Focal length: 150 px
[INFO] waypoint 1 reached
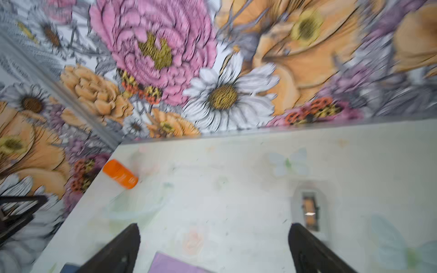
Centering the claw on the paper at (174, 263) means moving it ninety millimetres left and three hundred four millimetres down.
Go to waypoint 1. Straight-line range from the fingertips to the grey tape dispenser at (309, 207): two hundred seventy-two millimetres.
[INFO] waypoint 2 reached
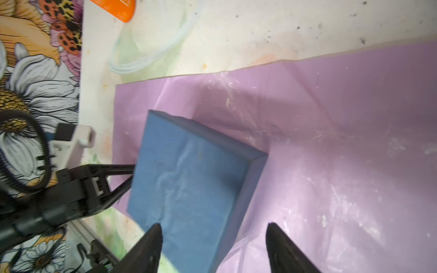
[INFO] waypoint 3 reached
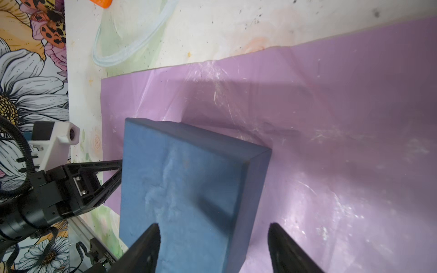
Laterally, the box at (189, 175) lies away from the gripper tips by seventeen millimetres left.
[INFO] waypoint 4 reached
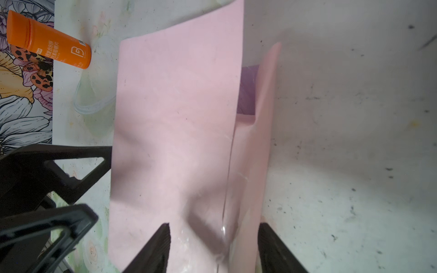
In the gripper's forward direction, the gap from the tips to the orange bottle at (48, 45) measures two hundred seventy-seven millimetres.
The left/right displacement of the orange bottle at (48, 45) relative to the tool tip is three hundred six millimetres left.
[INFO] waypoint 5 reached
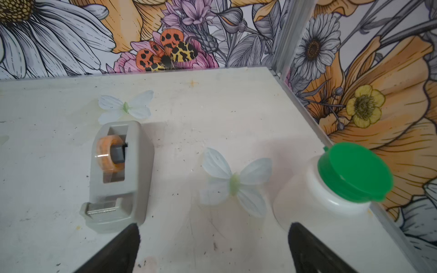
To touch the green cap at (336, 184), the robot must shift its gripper eighty-seven millimetres right, sixteen millimetres up and twenty-two millimetres forward.
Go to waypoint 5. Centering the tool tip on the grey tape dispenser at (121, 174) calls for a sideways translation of one hundred two millimetres left.
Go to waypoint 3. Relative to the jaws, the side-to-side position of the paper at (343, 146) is one hundred three millimetres right.
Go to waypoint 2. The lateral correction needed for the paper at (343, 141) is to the right.
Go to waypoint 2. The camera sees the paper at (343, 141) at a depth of one hundred forty-five millimetres.
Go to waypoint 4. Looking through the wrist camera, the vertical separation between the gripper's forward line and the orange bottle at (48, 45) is one hundred fifteen millimetres up.
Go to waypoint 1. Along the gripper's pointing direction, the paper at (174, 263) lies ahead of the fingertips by one hundred forty-one millimetres.
